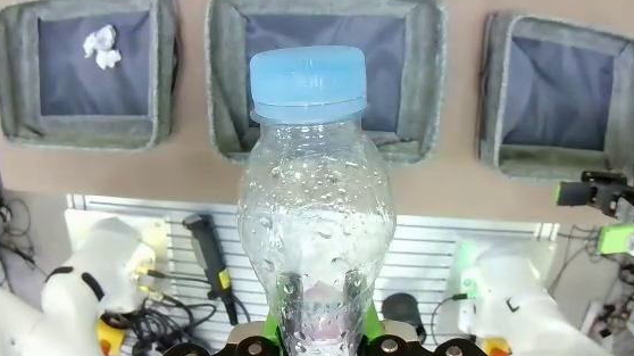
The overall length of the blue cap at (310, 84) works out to 2.9 centimeters.
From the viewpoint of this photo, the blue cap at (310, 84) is 9.5 centimeters away.
